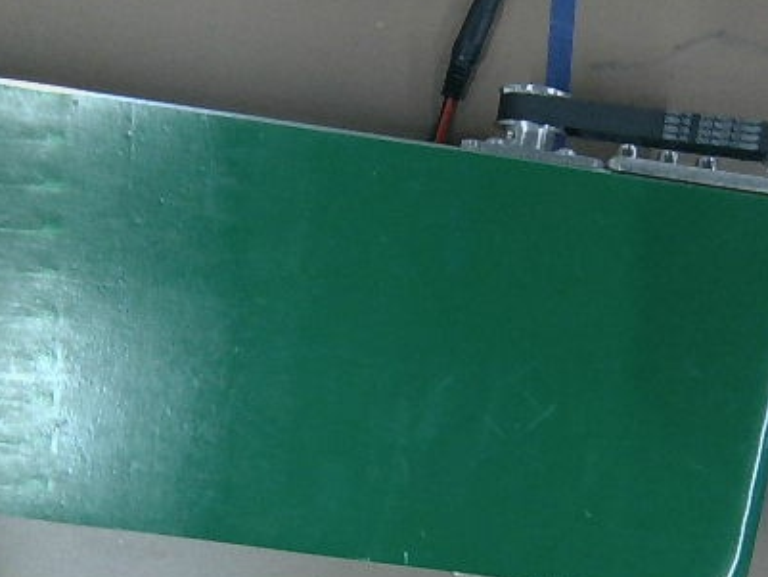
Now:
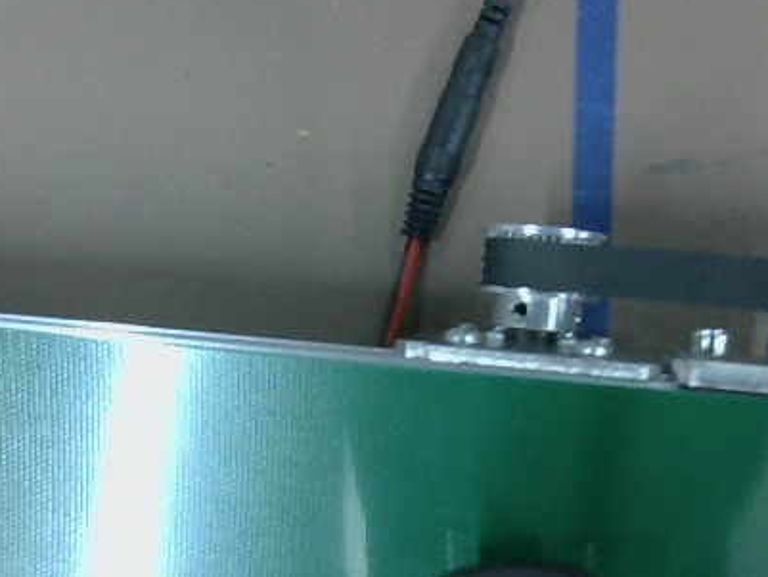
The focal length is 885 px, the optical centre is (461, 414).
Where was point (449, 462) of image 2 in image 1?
[487, 207]
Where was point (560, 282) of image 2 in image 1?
[545, 119]
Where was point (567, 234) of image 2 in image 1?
[550, 91]
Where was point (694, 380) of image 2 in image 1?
[619, 168]
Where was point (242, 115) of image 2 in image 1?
[339, 10]
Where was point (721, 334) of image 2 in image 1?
[633, 147]
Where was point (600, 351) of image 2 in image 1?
[570, 152]
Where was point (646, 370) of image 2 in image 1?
[595, 162]
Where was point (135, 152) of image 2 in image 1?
[266, 28]
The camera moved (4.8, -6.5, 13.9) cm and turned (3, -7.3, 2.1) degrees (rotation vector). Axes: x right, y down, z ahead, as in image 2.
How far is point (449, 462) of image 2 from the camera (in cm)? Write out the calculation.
Match in image 1: (487, 207)
Lens distortion: small
Without the rotation = (487, 207) rotated by (-3, 7.3, -2.1) degrees = (593, 250)
Shift in y = 250 − 462 = -212 px
Pixels from centre = 250 − 414 = -164 px
Depth = (focal length × move down − pixels from centre × move ahead) ÷ shift = (885 × (-6.5) − (-164) × 13.9) ÷ (-212) = (-5752.5 − (-2279.6)) ÷ (-212) = -3472.9 ÷ (-212) = 16.4 cm
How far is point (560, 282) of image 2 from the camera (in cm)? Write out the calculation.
Match in image 1: (545, 119)
Lens distortion: small
Without the rotation = (545, 119) rotated by (-3, 7.3, -2.1) degrees = (648, 160)
Shift in y = 160 − 282 = -122 px
Pixels from centre = 160 − 414 = -254 px
Depth = (focal length × move down − pixels from centre × move ahead) ÷ shift = (885 × (-6.5) − (-254) × 13.9) ÷ (-122) = (-5752.5 − (-3530.6)) ÷ (-122) = -2221.9 ÷ (-122) = 18.2 cm
